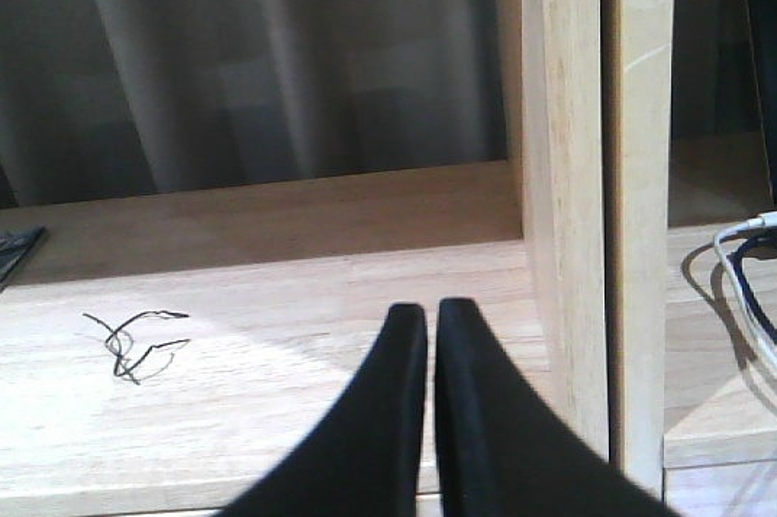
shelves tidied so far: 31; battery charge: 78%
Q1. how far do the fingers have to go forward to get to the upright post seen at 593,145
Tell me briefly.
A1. 12.6 cm from the fingertips.

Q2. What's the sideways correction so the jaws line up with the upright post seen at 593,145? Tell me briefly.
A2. Maybe 5.7 cm right.

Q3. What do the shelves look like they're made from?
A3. Light-coloured wood

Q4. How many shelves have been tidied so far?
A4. 31 shelves

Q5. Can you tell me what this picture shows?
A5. It shows a pale shelf with a thin, bent dark wire lying on it, seen past two dark gripper fingers.

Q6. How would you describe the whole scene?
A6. Two dark gripper fingers reach up from the bottom of the view toward a pale shelf where a thin, twisted dark strand lies on the left. Upright boards divide that shelf from another section on the right, where a white cable and a dark cable can be seen. Behind the shelf is a dim grey backdrop.

